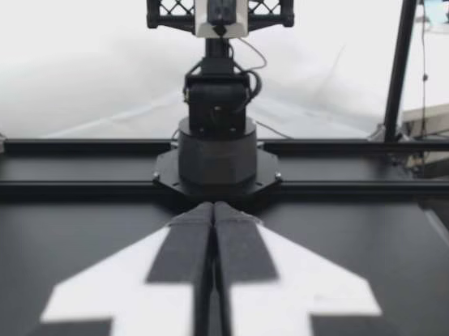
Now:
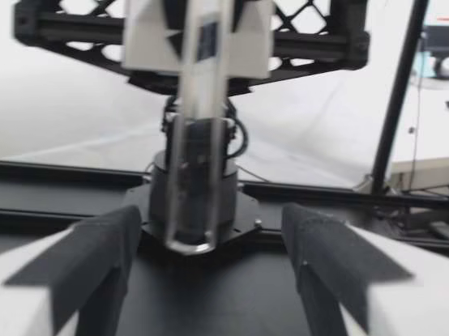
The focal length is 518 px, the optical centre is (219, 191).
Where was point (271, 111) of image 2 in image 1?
[285, 71]
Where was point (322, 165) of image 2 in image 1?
[338, 119]
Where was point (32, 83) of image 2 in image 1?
[63, 65]
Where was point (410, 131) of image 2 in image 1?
[424, 78]
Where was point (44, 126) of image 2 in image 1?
[76, 104]
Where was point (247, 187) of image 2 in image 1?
[267, 145]
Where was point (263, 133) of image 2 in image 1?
[280, 93]
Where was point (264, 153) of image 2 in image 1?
[282, 111]
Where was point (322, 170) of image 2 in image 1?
[337, 123]
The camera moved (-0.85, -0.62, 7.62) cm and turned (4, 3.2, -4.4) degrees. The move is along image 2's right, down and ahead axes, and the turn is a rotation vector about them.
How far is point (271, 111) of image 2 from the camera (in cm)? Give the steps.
In image 1: (285, 71)
Lens distortion: small
Without the rotation = (285, 71) rotated by (-4, -3.2, 4.4) degrees = (263, 113)
Disparity in x = 263 - 271 = -8 px, too small to triangulate
Estimated depth ≈ 99.5 cm
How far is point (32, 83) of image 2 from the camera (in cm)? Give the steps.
In image 1: (63, 65)
Lens distortion: small
Without the rotation = (63, 65) rotated by (-4, -3.2, 4.4) degrees = (42, 88)
Disparity in x = 42 - 32 = 10 px
Pixels from centre = 42 - 219 = -177 px
Depth = (focal length · move right - pixels from centre · move ahead) / disparity = (518 · (-0.85) - (-177) · 7.62) / 10 = (-440.3 - (-1348.74)) / 10 = 908.44 / 10 = 90.8 cm
